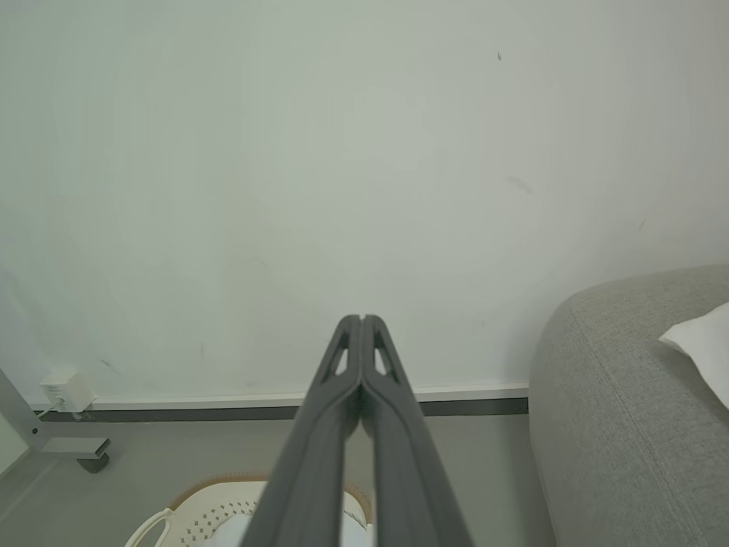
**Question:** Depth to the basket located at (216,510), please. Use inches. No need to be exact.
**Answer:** roughly 20 in

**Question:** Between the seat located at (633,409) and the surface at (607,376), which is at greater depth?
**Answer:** the surface at (607,376)

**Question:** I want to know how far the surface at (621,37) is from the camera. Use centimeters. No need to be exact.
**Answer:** roughly 44 cm

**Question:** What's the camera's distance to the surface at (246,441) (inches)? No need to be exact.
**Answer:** roughly 30 in

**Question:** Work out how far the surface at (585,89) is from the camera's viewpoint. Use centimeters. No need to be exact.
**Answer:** roughly 47 cm

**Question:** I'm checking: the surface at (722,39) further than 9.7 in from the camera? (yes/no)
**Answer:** yes

